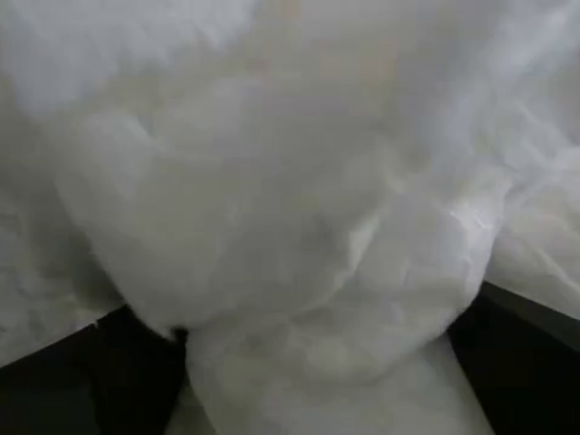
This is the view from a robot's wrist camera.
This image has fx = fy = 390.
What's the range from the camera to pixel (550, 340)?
2.7 in
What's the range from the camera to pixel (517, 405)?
3.0 in
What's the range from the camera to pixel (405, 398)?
2.8 in
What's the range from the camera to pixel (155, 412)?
3.1 in
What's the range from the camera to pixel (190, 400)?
3.2 in
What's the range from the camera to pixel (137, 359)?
2.8 in
